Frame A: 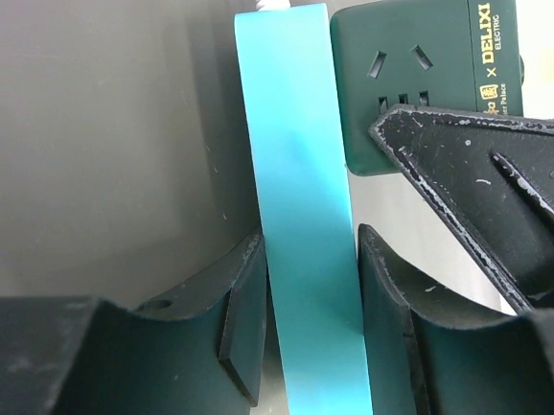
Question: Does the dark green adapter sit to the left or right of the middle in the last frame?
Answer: right

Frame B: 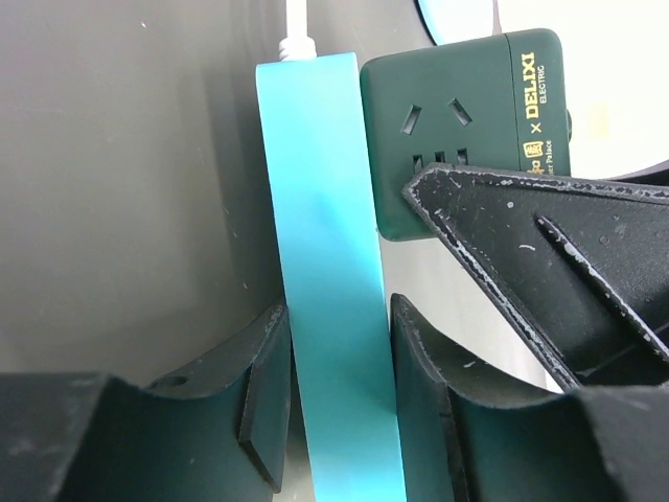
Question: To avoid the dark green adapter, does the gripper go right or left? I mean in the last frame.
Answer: left

